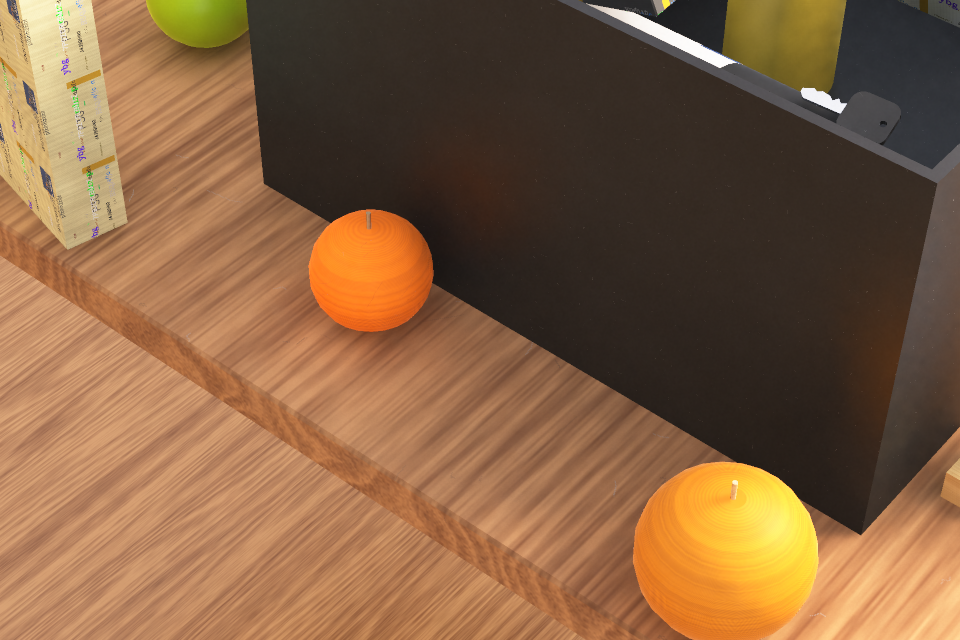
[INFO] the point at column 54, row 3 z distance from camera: 97.7 centimetres
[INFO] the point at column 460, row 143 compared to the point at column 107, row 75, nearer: The point at column 460, row 143
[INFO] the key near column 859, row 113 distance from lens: 101.0 centimetres
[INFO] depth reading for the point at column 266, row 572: 177.0 centimetres
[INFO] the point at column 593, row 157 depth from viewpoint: 91.4 centimetres
